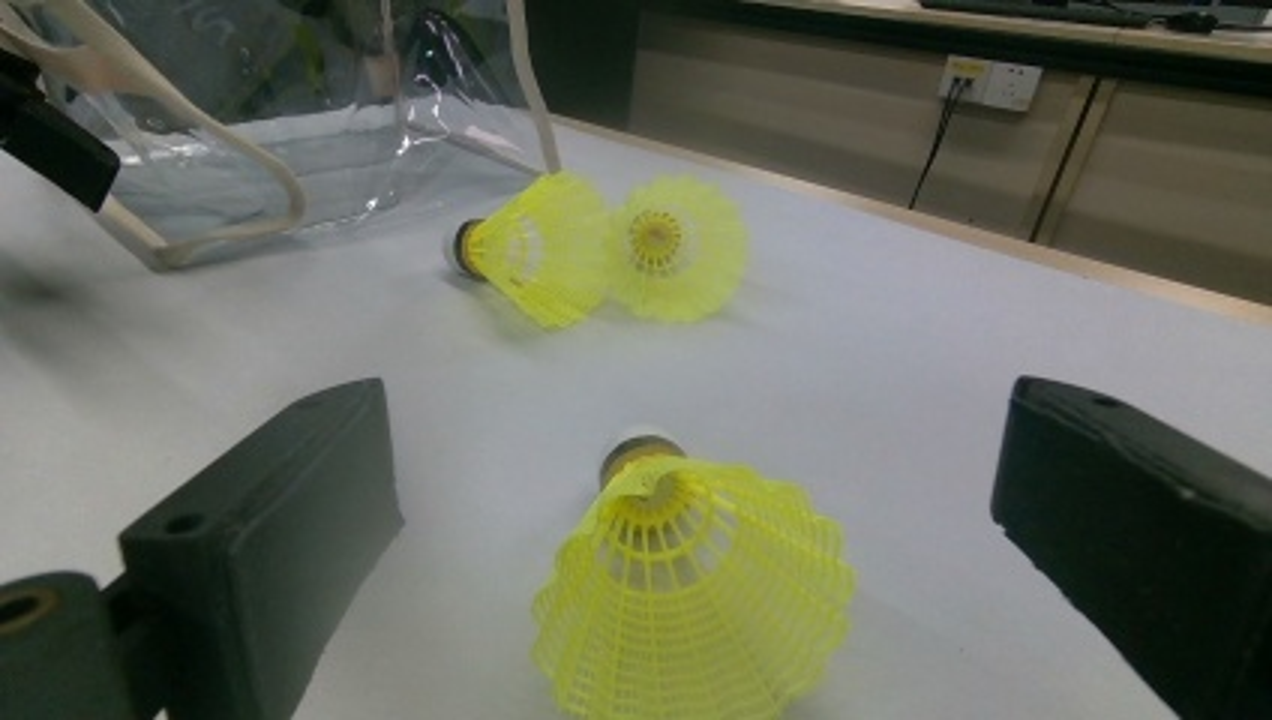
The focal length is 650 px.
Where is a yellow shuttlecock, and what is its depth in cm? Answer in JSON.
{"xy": [532, 247], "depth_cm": 29.2}
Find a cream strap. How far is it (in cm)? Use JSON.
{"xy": [100, 67], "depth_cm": 23.9}
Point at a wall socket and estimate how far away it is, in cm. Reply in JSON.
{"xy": [1003, 82], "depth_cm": 121.3}
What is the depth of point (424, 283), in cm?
31.0
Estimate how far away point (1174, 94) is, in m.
1.081
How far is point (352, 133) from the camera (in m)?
0.425
